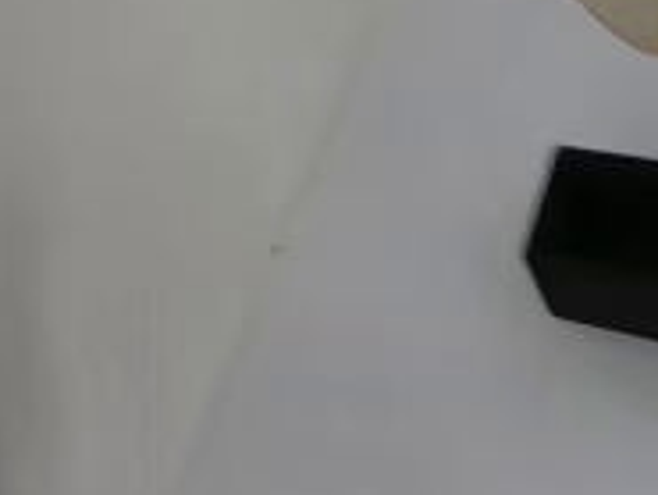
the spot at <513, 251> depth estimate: 11.4 inches
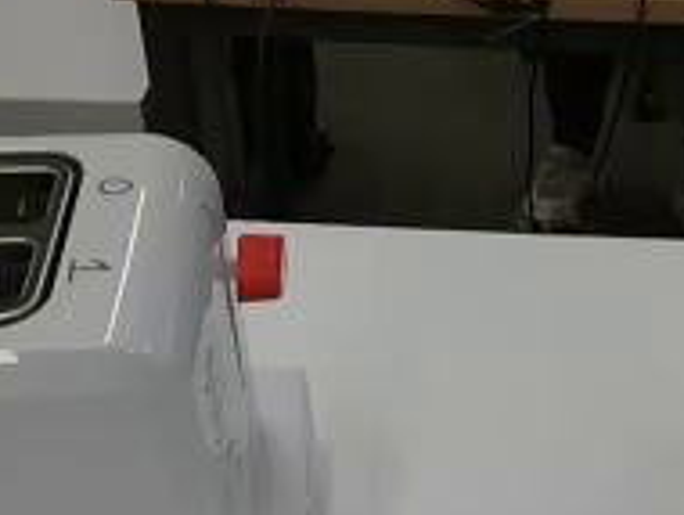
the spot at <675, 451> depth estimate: 24.3 inches
